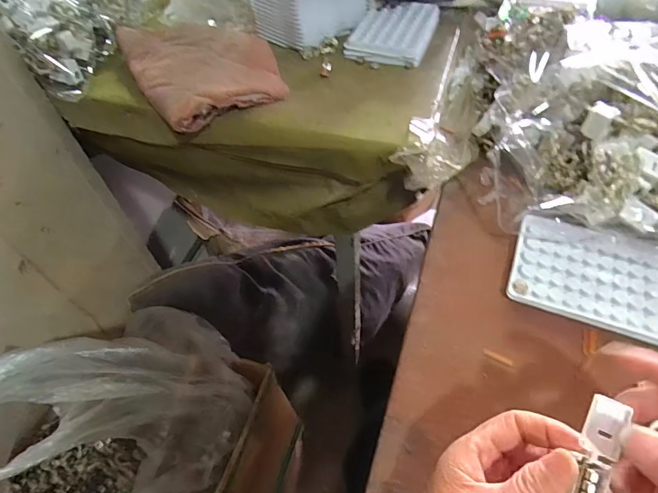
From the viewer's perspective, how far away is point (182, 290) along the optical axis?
0.734 m

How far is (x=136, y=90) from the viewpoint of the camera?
505 millimetres

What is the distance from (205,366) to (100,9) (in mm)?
475

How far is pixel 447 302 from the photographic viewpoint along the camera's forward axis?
0.357m

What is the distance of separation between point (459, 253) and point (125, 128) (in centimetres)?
39.9

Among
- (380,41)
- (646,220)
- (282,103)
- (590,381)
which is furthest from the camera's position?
(380,41)

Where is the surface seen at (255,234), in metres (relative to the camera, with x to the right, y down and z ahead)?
(-0.194, -0.032, 1.136)

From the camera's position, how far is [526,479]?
0.211 metres

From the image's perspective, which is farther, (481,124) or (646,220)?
(481,124)

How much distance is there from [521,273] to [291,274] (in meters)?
0.509

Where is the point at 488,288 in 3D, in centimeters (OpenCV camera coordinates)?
(13.4, 3.5, 36.3)

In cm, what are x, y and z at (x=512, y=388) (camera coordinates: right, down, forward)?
(13.2, 10.2, 31.0)

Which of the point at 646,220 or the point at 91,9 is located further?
the point at 91,9

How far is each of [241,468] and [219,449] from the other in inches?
1.59

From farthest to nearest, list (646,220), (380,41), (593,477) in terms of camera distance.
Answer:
1. (380,41)
2. (646,220)
3. (593,477)

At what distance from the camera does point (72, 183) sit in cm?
56.5

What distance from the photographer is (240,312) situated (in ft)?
2.551

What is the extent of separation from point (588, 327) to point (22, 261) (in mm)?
594

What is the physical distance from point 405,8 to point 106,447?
68.1cm

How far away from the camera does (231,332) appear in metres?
0.768

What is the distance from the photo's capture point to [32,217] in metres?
0.516

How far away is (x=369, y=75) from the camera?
1.661 feet
